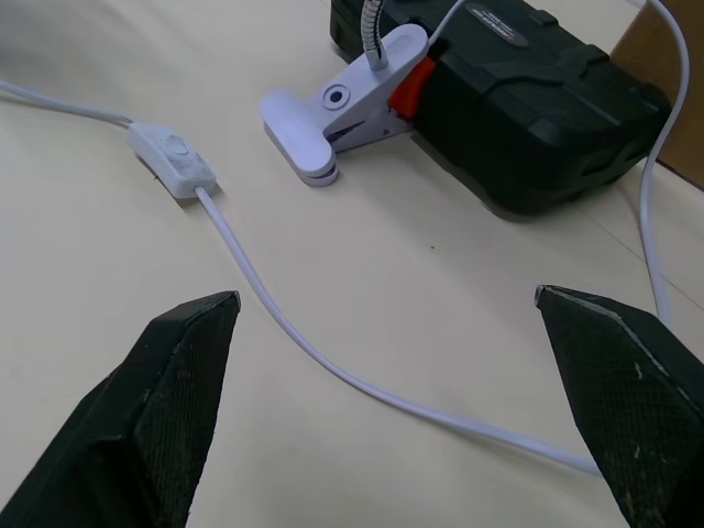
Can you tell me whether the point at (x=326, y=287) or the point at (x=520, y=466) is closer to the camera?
the point at (x=520, y=466)
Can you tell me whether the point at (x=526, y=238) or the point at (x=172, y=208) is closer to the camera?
the point at (x=172, y=208)
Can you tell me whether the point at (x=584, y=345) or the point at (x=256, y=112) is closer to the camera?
the point at (x=584, y=345)
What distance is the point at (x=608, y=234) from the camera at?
about 11.7 inches
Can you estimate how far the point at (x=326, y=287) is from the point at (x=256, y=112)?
about 5.9 inches
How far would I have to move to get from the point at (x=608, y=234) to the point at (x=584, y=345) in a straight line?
about 10.0 inches
